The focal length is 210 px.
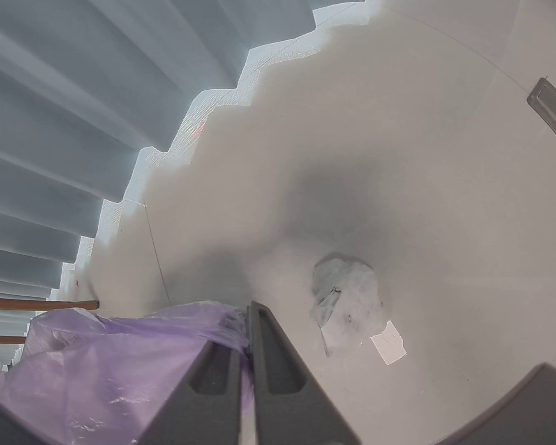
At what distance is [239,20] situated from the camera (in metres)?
0.299

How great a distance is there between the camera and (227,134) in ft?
1.261

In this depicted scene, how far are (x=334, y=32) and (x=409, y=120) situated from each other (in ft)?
0.920

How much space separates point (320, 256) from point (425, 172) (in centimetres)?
18.5

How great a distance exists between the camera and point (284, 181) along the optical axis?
32.6 centimetres

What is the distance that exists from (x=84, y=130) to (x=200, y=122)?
0.858 ft

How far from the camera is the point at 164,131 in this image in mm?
439

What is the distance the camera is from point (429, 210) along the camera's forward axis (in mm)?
250

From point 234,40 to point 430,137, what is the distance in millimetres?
400

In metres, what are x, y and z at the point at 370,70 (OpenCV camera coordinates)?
(0.175, -0.267, 0.317)

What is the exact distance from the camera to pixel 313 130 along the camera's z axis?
0.329 metres

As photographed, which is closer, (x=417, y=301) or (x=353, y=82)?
(x=417, y=301)

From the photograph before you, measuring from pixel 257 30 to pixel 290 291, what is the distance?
0.487 m

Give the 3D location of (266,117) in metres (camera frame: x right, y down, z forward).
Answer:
(-0.019, -0.194, 0.365)

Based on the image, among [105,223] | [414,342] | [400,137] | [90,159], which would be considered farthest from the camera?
[105,223]

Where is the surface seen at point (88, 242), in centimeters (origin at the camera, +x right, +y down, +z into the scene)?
(-55.1, 7.2, 47.9)

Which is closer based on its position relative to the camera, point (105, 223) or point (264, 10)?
point (264, 10)

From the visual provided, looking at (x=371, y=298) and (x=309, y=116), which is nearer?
(x=371, y=298)

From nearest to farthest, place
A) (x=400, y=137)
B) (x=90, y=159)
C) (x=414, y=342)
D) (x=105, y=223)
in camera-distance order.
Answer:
(x=414, y=342) < (x=400, y=137) < (x=90, y=159) < (x=105, y=223)

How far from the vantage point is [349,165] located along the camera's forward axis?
0.981 feet

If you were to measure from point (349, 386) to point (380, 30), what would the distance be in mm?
619

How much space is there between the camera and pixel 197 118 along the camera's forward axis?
0.425 meters

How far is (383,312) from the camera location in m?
0.242
